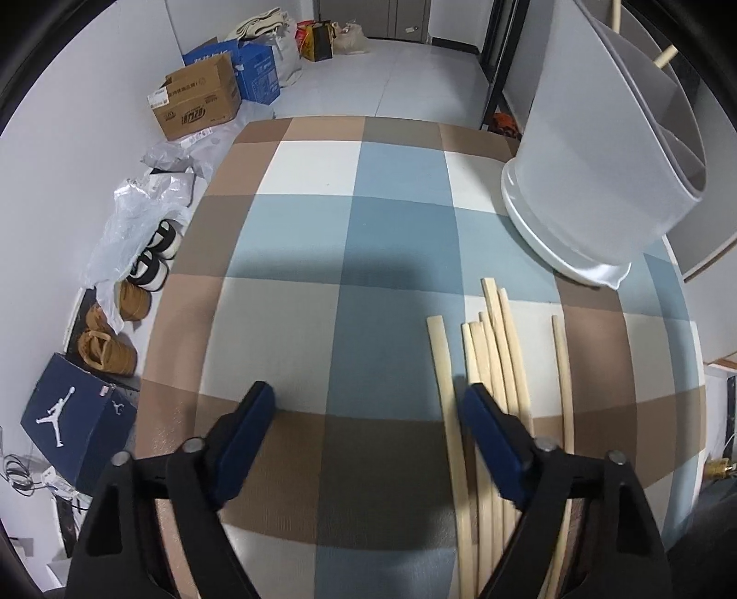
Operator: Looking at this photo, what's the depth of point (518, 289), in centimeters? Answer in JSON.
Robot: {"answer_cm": 13.9}
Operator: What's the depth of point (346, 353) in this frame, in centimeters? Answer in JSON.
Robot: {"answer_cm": 12.5}
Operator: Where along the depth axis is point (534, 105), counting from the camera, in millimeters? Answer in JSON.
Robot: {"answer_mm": 101}
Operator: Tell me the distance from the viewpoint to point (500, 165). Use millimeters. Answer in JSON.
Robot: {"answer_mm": 180}
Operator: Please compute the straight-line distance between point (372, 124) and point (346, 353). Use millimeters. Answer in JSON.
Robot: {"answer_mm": 184}
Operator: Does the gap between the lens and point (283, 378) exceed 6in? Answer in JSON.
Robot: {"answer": false}
